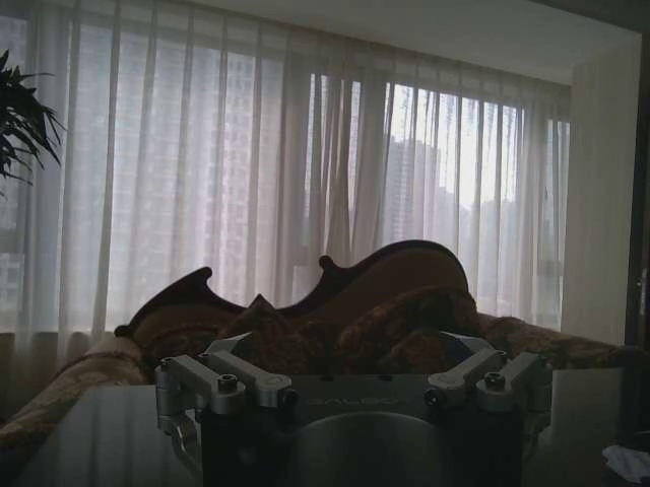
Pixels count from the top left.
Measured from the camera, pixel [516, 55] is 7.9 ft away.
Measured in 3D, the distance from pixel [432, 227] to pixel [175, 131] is 5.7 ft.
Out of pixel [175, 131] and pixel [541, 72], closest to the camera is pixel [175, 131].
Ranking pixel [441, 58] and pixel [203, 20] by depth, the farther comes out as pixel [441, 58].
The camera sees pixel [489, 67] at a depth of 9.3 ft.
